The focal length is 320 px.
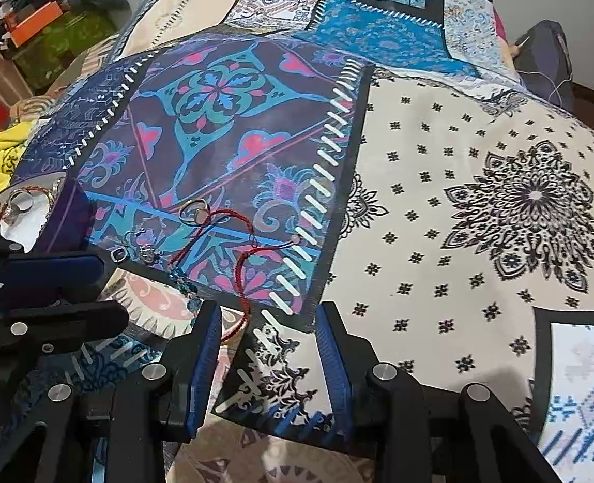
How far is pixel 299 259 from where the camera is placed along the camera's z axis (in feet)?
0.54

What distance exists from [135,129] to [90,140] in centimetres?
4.8

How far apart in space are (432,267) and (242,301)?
0.300 ft

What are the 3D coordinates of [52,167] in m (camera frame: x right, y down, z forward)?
(-0.210, -0.064, 0.212)

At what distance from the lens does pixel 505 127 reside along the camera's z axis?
17.2cm

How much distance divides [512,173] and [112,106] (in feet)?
1.03

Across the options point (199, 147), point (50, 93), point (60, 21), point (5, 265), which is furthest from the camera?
point (60, 21)

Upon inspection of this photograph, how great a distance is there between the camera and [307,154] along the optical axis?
0.19 m

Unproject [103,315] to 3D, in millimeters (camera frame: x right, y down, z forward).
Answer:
(-77, 31, 110)

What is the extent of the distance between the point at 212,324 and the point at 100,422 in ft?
0.17

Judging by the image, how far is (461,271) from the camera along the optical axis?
124 mm

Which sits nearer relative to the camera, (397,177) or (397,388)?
(397,388)

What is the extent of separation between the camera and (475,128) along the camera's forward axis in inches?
7.03

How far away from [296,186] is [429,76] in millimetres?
175

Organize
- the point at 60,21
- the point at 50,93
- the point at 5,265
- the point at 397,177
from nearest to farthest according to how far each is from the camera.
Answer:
the point at 5,265
the point at 397,177
the point at 50,93
the point at 60,21

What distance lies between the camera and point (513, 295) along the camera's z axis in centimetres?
9.9

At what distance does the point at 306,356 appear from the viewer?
13.5cm

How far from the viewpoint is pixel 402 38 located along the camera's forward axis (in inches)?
16.47

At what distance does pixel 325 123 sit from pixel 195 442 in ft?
0.62

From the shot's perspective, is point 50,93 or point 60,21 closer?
point 50,93

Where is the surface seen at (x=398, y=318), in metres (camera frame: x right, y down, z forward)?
(0.044, 0.032, 0.129)

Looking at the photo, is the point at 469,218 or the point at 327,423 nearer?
the point at 327,423

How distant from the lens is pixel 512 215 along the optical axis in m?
0.13
